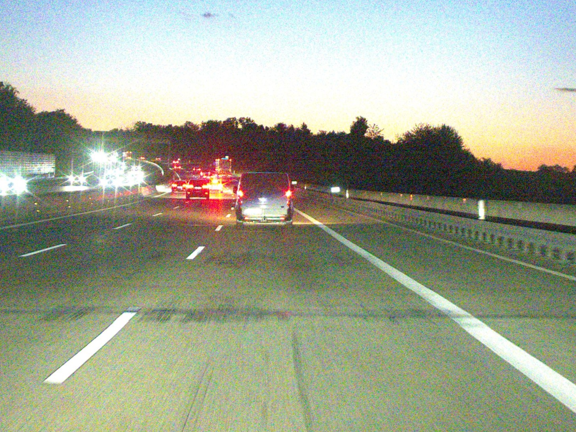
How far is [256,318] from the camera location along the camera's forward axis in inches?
627

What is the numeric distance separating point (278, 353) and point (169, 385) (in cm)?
231

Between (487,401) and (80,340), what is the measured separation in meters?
4.97

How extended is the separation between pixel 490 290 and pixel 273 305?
15.1ft

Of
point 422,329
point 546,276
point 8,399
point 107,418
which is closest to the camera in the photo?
point 107,418

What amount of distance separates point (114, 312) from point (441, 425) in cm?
786

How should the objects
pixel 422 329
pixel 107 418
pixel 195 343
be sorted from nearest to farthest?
pixel 107 418 < pixel 195 343 < pixel 422 329

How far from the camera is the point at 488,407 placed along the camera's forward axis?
385 inches

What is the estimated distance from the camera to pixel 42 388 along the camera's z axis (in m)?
10.4

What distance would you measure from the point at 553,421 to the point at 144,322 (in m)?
6.95

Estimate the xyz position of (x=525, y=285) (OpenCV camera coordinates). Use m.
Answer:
(3.85, 1.12, 22.18)

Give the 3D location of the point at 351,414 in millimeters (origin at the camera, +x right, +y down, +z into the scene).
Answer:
(433, 1343, 9349)

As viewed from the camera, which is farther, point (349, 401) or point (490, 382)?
point (490, 382)

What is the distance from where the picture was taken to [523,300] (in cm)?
1903

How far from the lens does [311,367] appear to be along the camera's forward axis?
11.8 m

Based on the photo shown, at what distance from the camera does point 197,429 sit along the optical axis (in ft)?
28.8

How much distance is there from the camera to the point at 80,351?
1264cm

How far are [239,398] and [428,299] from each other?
30.3 ft

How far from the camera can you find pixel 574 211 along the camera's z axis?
31931 millimetres

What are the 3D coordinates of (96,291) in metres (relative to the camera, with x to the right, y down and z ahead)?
(-2.70, 1.06, 19.31)

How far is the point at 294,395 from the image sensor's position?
10179 millimetres

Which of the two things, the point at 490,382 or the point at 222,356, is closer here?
the point at 490,382

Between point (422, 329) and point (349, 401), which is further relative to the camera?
point (422, 329)
